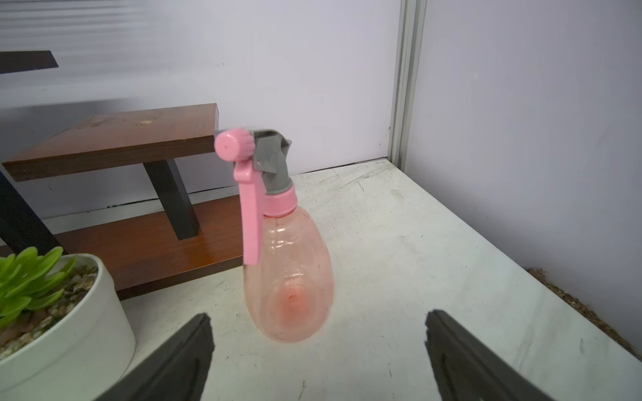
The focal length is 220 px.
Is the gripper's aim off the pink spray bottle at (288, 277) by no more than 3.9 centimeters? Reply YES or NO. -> NO
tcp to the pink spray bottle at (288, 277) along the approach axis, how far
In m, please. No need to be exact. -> Approximately 0.07 meters
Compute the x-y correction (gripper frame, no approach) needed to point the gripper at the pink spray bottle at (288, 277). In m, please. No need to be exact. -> Left 0.02 meters, down 0.05 meters
